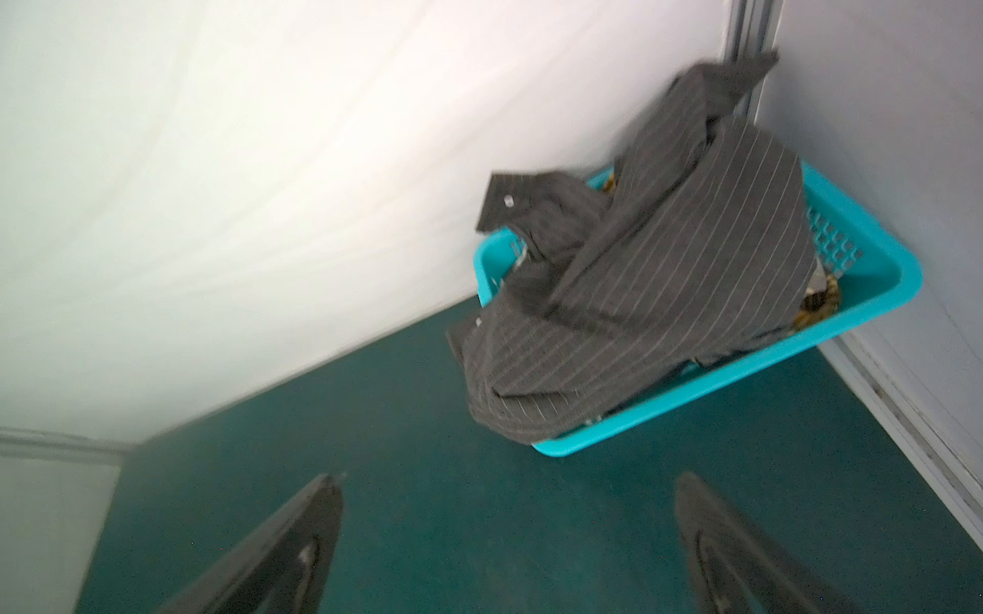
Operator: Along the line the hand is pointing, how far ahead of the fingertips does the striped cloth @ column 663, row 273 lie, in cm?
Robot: Estimated 20.6 centimetres.
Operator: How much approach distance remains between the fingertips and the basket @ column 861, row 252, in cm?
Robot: Estimated 20.2 centimetres.
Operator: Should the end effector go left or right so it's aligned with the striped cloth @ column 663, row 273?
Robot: right
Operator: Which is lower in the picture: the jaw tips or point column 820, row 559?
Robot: In the picture, point column 820, row 559 appears lower than the jaw tips.
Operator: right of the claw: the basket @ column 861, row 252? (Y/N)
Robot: Y.
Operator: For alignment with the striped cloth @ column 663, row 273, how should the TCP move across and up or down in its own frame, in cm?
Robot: It's 14.4 centimetres right and 2.5 centimetres down.
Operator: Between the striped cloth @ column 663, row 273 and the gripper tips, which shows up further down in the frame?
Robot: The gripper tips are further down in the frame.
